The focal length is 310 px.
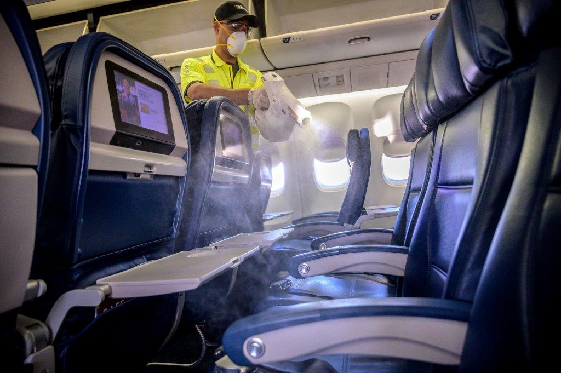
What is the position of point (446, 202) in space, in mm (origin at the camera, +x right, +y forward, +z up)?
(572, 1082, -57)

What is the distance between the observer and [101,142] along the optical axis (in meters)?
0.92

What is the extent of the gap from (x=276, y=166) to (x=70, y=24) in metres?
3.70

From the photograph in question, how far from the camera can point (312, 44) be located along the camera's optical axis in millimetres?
3744

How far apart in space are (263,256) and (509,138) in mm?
2243

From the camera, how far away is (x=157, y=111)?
1176 millimetres

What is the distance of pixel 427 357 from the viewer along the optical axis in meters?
0.69

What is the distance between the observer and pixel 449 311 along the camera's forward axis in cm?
67

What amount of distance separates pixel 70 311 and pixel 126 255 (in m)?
0.26

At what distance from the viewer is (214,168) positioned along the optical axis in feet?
5.29

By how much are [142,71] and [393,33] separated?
3.34m

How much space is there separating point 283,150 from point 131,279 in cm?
520

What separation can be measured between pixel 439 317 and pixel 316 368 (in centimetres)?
35

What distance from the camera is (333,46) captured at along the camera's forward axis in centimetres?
382

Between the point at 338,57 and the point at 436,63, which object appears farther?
the point at 338,57

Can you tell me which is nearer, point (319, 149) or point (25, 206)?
point (25, 206)

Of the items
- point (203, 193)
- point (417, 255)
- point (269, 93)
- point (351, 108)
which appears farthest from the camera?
point (351, 108)

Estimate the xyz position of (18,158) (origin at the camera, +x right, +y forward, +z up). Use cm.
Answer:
(-51, 61, 5)

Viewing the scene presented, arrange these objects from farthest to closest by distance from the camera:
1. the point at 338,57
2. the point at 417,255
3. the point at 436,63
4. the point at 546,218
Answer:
1. the point at 338,57
2. the point at 417,255
3. the point at 436,63
4. the point at 546,218

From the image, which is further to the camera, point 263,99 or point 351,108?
point 351,108

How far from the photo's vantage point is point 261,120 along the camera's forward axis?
2311mm

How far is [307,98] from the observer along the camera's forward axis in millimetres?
5664

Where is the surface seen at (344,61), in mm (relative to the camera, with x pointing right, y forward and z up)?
(858, 4191, 1672)
